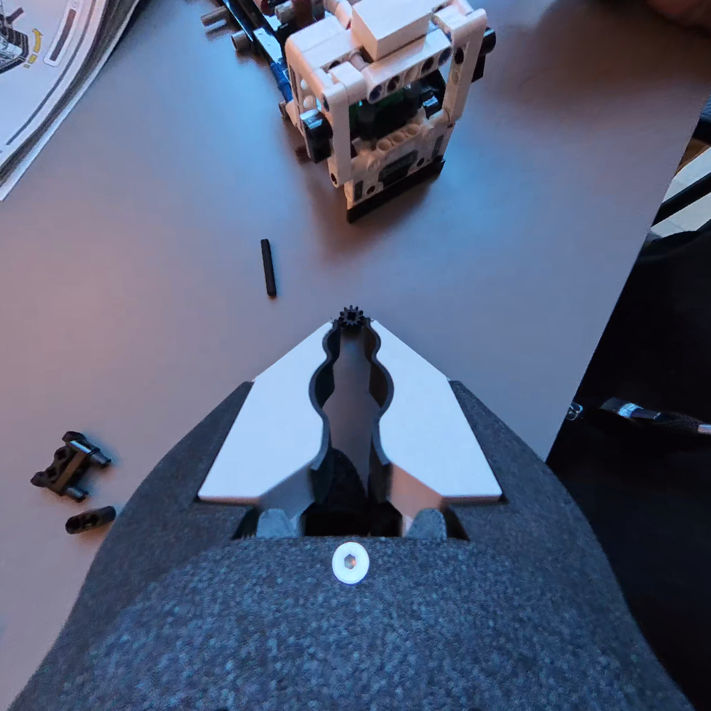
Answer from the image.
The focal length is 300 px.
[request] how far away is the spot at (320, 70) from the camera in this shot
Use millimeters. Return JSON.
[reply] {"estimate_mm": 107}
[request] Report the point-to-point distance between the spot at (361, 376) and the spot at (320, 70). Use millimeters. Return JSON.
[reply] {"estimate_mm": 122}
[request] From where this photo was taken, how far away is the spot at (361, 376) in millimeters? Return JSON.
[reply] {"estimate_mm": 150}
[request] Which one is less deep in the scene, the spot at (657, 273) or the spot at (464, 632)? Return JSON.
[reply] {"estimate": "spot at (464, 632)"}
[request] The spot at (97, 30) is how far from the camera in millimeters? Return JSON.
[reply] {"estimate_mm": 172}
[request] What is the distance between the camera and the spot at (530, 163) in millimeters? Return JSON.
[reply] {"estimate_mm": 176}
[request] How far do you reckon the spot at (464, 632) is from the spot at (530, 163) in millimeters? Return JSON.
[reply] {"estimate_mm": 221}
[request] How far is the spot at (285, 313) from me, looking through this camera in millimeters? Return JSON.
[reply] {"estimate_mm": 155}
